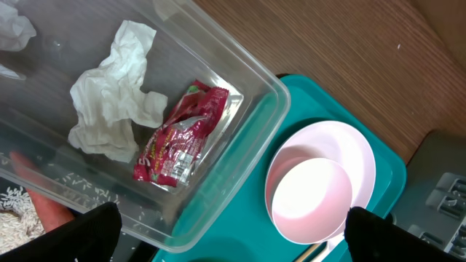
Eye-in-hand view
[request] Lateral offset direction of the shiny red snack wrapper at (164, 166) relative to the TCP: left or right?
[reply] left
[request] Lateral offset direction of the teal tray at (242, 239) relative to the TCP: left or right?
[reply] right
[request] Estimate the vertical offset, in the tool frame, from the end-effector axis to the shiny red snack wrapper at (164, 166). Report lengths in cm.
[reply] down by 7.3
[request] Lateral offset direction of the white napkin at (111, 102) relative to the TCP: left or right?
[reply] left
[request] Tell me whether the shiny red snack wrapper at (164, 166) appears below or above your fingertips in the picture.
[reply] above
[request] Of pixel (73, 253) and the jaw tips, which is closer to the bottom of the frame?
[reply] pixel (73, 253)
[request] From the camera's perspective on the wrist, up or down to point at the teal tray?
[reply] down
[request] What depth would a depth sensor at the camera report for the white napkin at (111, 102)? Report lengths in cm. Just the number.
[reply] 24.2
